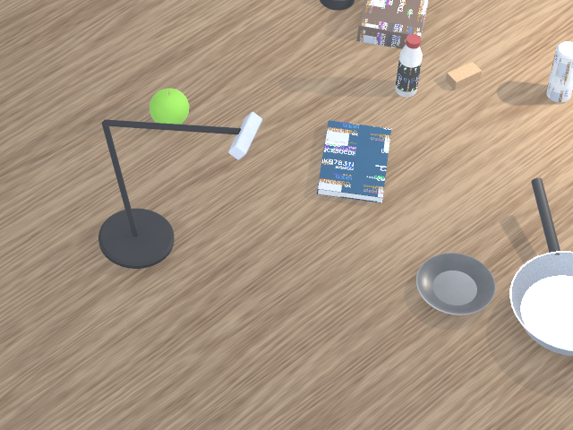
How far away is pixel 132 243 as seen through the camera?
11.395ft

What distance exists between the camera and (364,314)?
3416 millimetres

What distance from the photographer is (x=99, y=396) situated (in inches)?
128.34

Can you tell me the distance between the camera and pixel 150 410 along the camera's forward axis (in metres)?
3.246

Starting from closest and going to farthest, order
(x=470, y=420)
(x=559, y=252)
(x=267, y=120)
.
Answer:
1. (x=470, y=420)
2. (x=559, y=252)
3. (x=267, y=120)

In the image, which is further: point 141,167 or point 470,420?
point 141,167

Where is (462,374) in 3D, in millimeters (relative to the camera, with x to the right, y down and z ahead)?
(323, 293, 3339)

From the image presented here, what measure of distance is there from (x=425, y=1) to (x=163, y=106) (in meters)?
0.661

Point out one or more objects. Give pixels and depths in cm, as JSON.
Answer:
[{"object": "bottle", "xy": [409, 67], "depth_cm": 373.4}, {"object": "can", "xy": [561, 73], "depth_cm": 374.8}]

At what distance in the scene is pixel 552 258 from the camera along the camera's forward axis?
348.7 centimetres

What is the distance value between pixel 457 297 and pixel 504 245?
0.171m

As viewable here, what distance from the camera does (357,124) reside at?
3715mm

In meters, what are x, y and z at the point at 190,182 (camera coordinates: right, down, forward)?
(-0.191, -0.065, 3.608)

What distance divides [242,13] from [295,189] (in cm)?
51.5

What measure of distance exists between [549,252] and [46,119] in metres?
1.047

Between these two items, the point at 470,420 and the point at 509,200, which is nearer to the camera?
the point at 470,420

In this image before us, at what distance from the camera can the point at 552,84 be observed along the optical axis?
12.412ft

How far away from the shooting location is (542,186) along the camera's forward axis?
3.560 metres
